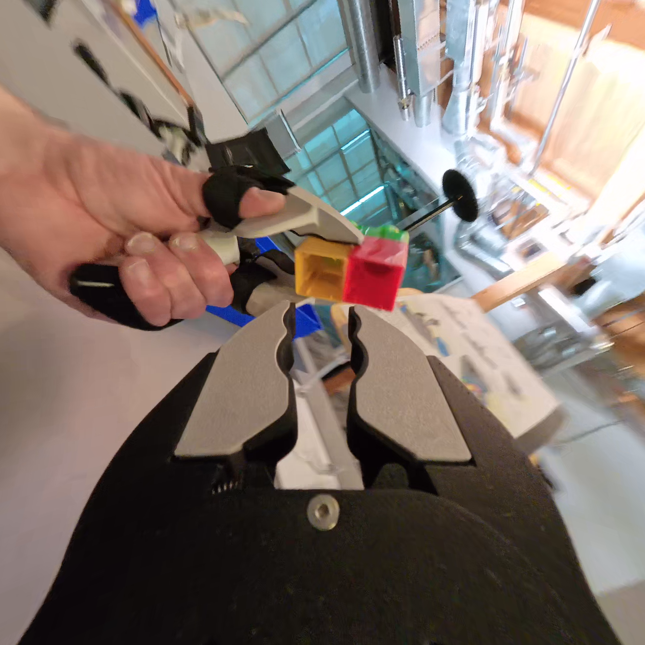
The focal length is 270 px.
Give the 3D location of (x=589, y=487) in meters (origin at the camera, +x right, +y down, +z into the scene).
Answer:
(3.338, 2.072, 3.389)

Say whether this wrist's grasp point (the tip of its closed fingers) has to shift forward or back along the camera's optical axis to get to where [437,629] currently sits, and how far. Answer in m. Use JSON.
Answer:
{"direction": "back", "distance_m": 0.107}

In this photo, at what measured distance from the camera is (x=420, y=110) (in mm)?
3492

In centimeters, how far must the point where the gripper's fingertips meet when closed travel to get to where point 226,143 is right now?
159.4

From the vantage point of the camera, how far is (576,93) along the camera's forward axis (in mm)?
2395

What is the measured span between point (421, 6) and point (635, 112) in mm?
2100

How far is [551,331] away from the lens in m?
2.943

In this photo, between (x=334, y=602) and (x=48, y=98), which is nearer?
(x=334, y=602)

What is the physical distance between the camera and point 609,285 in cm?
217.7

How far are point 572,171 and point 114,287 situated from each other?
13.368 feet

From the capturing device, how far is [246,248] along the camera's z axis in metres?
0.217

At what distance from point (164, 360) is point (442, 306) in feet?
1.595

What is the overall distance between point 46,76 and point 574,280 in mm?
4029

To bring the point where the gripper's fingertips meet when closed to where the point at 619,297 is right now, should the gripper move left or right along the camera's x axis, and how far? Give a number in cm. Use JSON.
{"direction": "right", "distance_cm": 239.0}

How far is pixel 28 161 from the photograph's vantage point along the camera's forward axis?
13.1cm

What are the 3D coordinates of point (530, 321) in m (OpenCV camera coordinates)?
(2.747, -0.011, 3.578)

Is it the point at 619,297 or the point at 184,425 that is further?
the point at 619,297

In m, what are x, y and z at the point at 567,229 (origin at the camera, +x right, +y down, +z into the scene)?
(2.189, -0.833, 2.418)

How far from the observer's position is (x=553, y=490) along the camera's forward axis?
3.558 m

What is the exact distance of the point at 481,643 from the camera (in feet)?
0.122

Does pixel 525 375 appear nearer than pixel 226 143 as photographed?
Yes

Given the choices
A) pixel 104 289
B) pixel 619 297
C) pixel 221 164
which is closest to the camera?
pixel 104 289

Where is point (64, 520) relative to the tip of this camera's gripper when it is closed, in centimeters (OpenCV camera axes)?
(-15.1, 12.3, 1.2)

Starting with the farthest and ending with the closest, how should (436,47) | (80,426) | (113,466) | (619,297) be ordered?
(436,47)
(619,297)
(80,426)
(113,466)

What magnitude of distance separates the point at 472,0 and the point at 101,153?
3.365m

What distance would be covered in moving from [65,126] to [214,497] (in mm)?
513

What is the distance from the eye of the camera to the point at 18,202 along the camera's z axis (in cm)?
13.0
